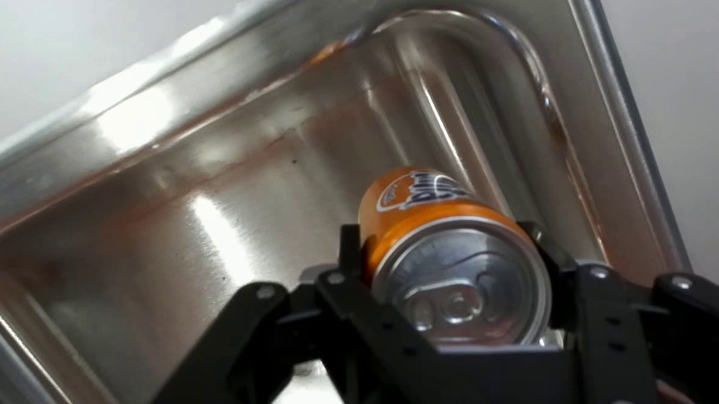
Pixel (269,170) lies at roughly 311 millimeters from the camera.
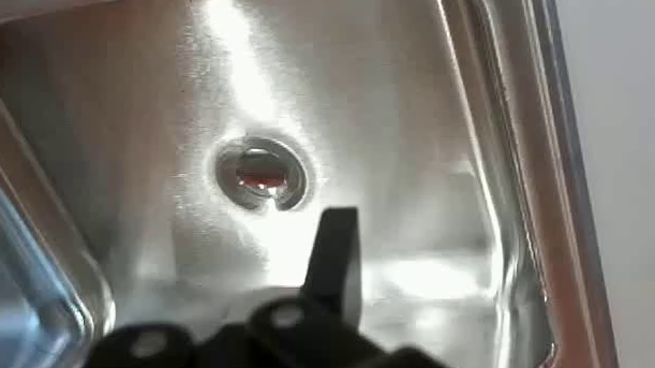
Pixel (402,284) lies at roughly 563 millimeters from the camera.
